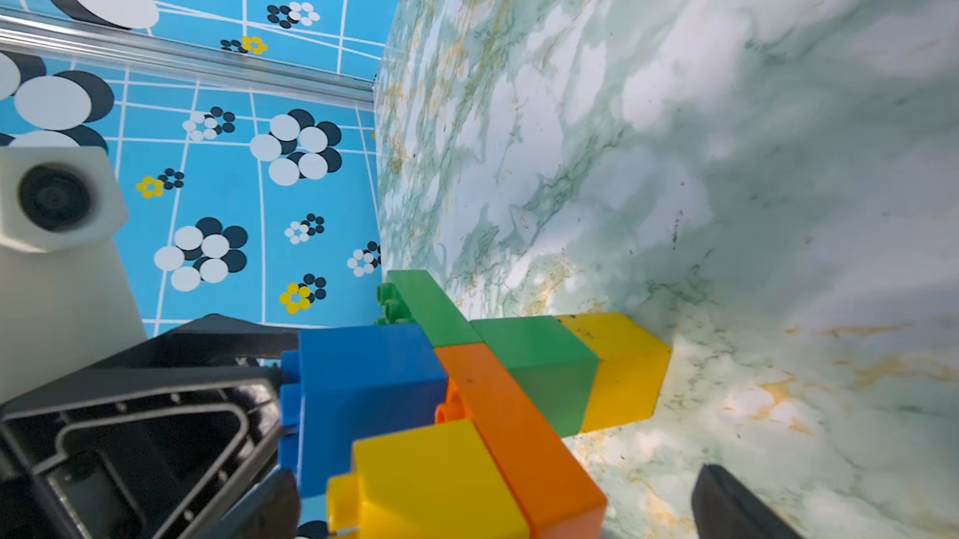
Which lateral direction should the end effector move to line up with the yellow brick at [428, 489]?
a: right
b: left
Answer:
b
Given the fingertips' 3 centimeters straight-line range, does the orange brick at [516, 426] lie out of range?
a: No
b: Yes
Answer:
a
